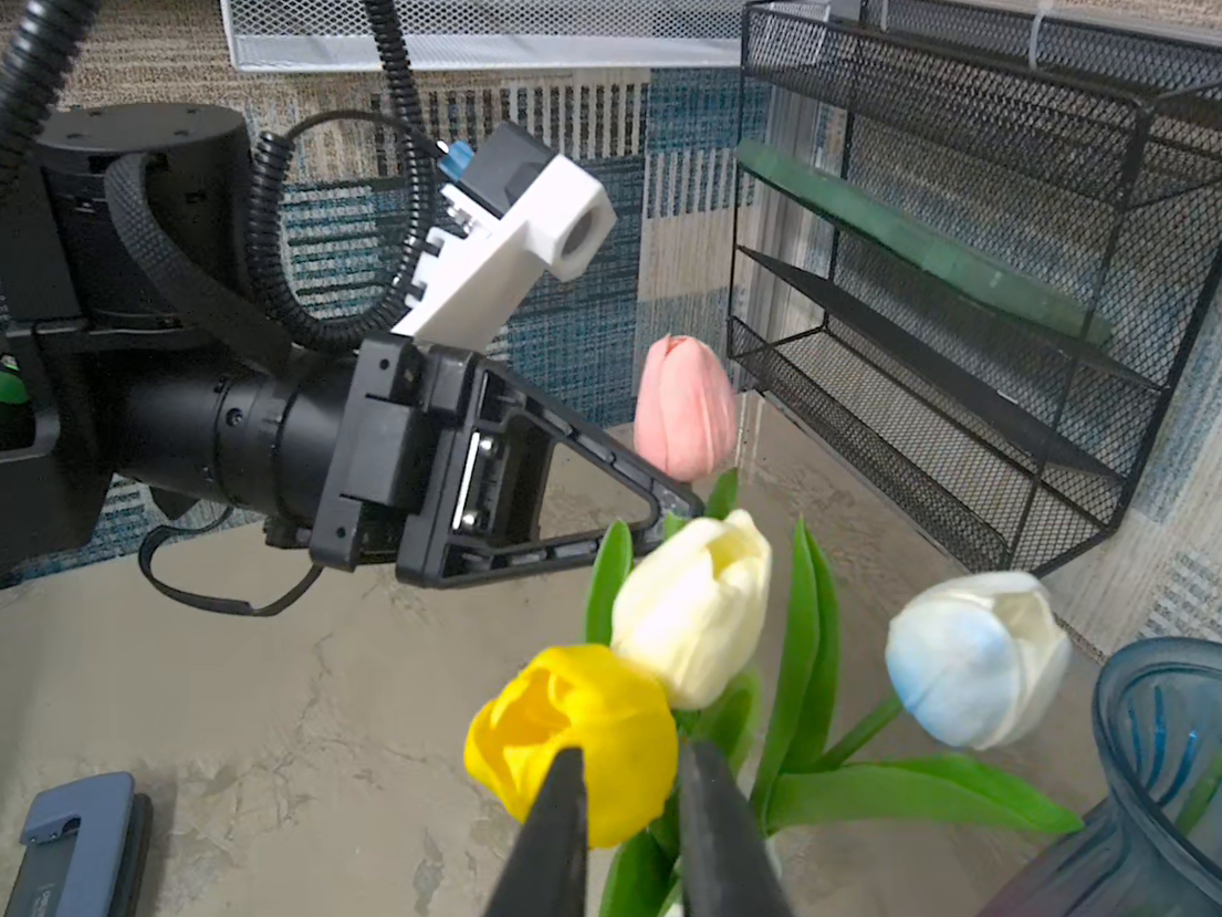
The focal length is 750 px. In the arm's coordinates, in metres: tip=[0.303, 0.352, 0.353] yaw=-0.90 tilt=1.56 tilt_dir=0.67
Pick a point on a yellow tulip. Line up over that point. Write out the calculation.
Yellow tulip: at (608, 717)
Spot straight below the gripper: below the image
Gap right in the image ≈ -0.005 m
Gap up in the image ≈ 0.031 m
Image right, in the arm's axes = (cos(yaw), sin(yaw)) = (cos(-0.90), sin(-0.90)) = (0.622, -0.783)
Image up, in the arm's axes = (-sin(yaw), cos(yaw)) = (0.783, 0.622)
Move = gap right × image right + gap up × image up = -0.005 × (0.622, -0.783) + 0.031 × (0.783, 0.622) = (0.021, 0.023) m
Target = tip + move = (0.303, 0.352) + (0.021, 0.023) = (0.324, 0.375) m
Distance to move = √(0.021² + 0.023²) = 0.031 m
Lined up already (within 0.02 m)? 0.031 ≥ 0.02, so no
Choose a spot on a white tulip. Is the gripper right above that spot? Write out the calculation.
White tulip: at (689, 611)
Spot straight below the gripper: below the image
Gap right in the image ≈ 0.011 m
Gap up in the image ≈ 0.053 m
Image right, in the arm's axes = (cos(yaw), sin(yaw)) = (cos(-0.90), sin(-0.90)) = (0.622, -0.783)
Image up, in the arm's axes = (-sin(yaw), cos(yaw)) = (0.783, 0.622)
Move = gap right × image right + gap up × image up = 0.011 × (0.622, -0.783) + 0.053 × (0.783, 0.622) = (0.048, 0.024) m
Target = tip + move = (0.303, 0.352) + (0.048, 0.024) = (0.351, 0.376) m
Distance to move = √(0.048² + 0.024²) = 0.054 m
Lined up (within 0.02 m)? 0.054 ≥ 0.02, so no
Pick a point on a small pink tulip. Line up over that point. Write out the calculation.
Small pink tulip: at (689, 403)
Spot straight below the gripper: below the image
Gap right in the image ≈ 0.016 m
Gap up in the image ≈ 0.141 m
Image right, in the arm's axes = (cos(yaw), sin(yaw)) = (cos(-0.90), sin(-0.90)) = (0.622, -0.783)
Image up, in the arm's axes = (-sin(yaw), cos(yaw)) = (0.783, 0.622)
Move = gap right × image right + gap up × image up = 0.016 × (0.622, -0.783) + 0.141 × (0.783, 0.622) = (0.120, 0.075) m
Target = tip + move = (0.303, 0.352) + (0.120, 0.075) = (0.423, 0.427) m
Distance to move = √(0.120² + 0.075²) = 0.142 m
Lined up already (within 0.02 m)? 0.142 ≥ 0.02, so no
